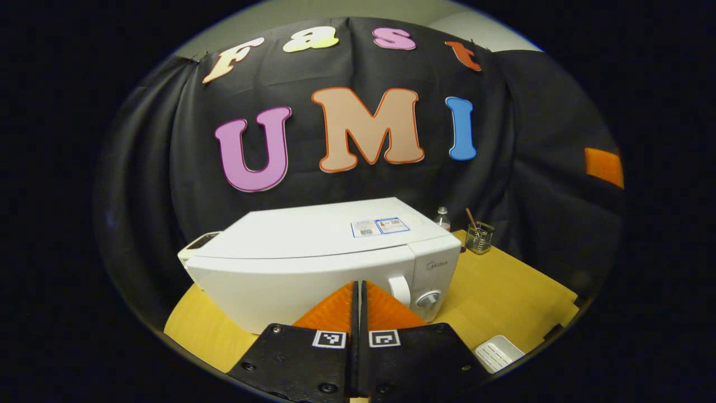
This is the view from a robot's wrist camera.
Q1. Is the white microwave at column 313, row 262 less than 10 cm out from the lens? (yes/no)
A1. No

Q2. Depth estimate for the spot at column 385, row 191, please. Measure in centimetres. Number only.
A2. 57.3

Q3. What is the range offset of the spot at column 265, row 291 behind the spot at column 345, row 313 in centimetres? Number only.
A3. 7.3

